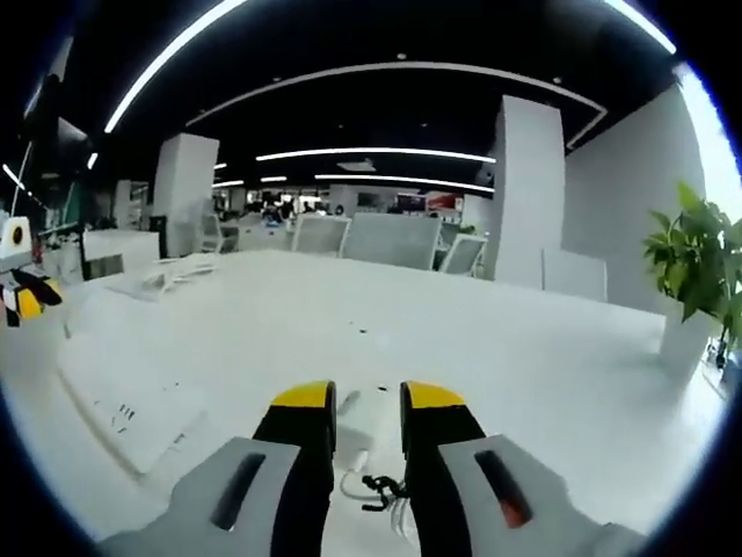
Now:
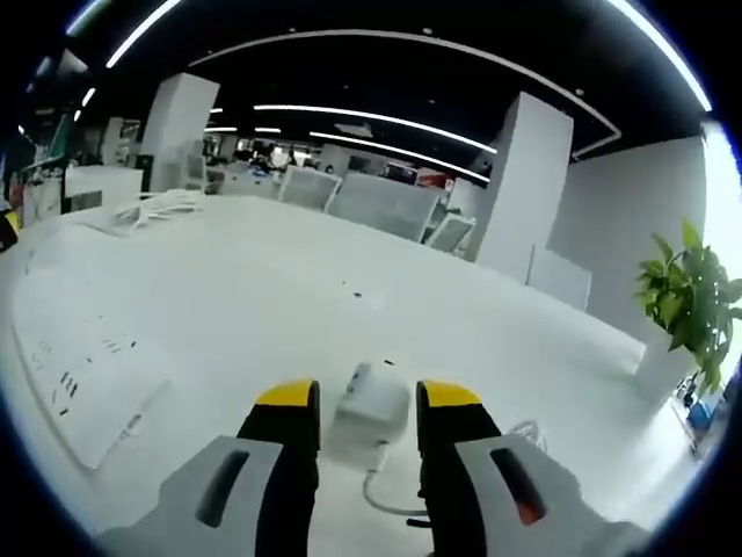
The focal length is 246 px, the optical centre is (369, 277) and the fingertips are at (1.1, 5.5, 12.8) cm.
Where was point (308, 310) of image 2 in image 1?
[320, 350]
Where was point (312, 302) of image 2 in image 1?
[323, 343]
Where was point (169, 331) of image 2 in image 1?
[205, 374]
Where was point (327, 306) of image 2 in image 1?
[336, 345]
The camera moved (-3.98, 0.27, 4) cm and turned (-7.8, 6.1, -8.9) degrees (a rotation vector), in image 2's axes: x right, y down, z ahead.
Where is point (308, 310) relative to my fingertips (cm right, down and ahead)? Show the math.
Match in image 1: (320, 350)
Lens distortion: too large to triangulate
Estimated depth ~ 24.9 cm
Right of the camera ~ -6.3 cm
Down from the camera ~ 3.5 cm
From the fingertips = (right, down, depth) - fingertips = (-6.3, 3.5, 24.9) - (1.1, 5.5, 12.8) = (-7.4, -2.0, 12.1) cm
Between the fingers? no
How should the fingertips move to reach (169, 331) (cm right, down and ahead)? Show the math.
Match in image 1: (205, 374)
Lens distortion: too large to triangulate
Estimated depth ~ 14.4 cm
Right of the camera ~ -15.8 cm
Down from the camera ~ 4.3 cm
From the fingertips = (right, down, depth) - fingertips = (-15.8, 4.3, 14.4) - (1.1, 5.5, 12.8) = (-16.9, -1.2, 1.6) cm
Between the fingers? no
